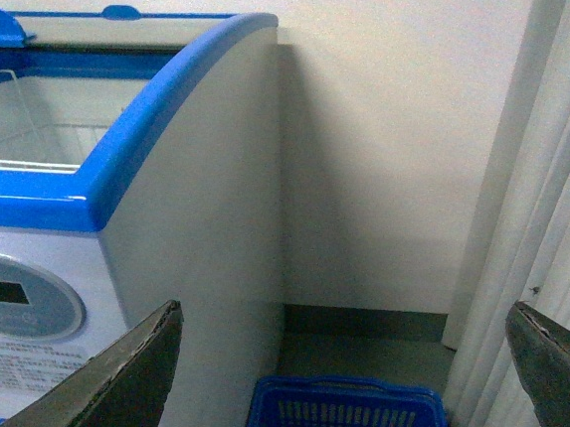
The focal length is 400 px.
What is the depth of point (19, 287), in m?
0.257
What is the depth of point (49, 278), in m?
0.248
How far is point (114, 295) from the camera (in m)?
0.252
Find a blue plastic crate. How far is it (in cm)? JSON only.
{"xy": [324, 418], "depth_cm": 71.7}
